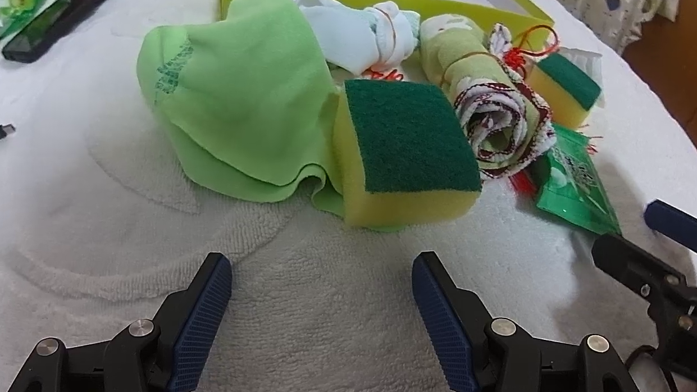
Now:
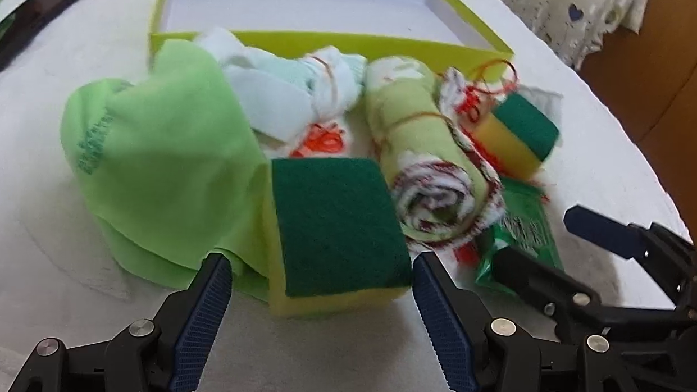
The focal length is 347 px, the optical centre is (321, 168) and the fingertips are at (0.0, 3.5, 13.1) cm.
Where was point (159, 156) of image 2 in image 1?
[239, 77]
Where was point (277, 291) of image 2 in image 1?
[353, 195]
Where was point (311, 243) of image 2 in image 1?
[389, 144]
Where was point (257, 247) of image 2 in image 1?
[331, 165]
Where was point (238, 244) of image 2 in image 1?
[313, 160]
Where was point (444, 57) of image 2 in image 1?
[490, 18]
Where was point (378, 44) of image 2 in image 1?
[430, 5]
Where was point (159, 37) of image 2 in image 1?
out of view
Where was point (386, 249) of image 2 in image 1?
[458, 154]
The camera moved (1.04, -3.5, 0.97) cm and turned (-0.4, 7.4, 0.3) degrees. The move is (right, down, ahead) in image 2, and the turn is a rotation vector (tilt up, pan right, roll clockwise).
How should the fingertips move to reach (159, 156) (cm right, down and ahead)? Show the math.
In image 1: (239, 77)
Lens distortion: small
With the camera's turn undone = (239, 77) rotated by (0.4, -7.4, -0.3) degrees = (189, 71)
Shift in y = 71 − 156 = -85 px
Pixels from centre = 71 − 168 = -97 px
Depth = (focal length × move down − pixels from centre × move ahead) ÷ shift = (347 × (-3.5) − (-97) × 0.97) ÷ (-85) = (-1214.5 − (-94.09)) ÷ (-85) = -1120.41 ÷ (-85) = 13.2 cm
Right of the camera ≈ -6.7 cm
Down from the camera ≈ -0.5 cm
Offset = (right, down, depth) − fingertips = (-6.7, -0.5, 13.2) − (0.0, 3.5, 13.1) = (-6.7, -4.0, 0.1) cm
Between the fingers? no
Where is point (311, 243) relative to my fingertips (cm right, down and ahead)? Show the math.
In image 1: (389, 144)
Lens distortion: small
With the camera's turn undone = (389, 144) rotated by (0.4, -7.4, -0.3) degrees = (343, 142)
Shift in y = 142 − 243 = -101 px
Pixels from centre = 142 − 168 = -26 px
Depth = (focal length × move down − pixels from centre × move ahead) ÷ shift = (347 × (-3.5) − (-26) × 0.97) ÷ (-101) = (-1214.5 − (-25.22)) ÷ (-101) = -1189.28 ÷ (-101) = 11.8 cm
Right of the camera = (x − centre x) × depth ÷ focal length = (311 − 321) × 11.8 ÷ 347 = -0.3 cm
Down from the camera = (y − centre y) × depth ÷ focal length = (243 − 168) × 11.8 ÷ 347 = 2.6 cm
Offset = (right, down, depth) − fingertips = (-0.3, 2.6, 11.8) − (0.0, 3.5, 13.1) = (-0.3, -0.9, -1.3) cm
Between the fingers? maybe
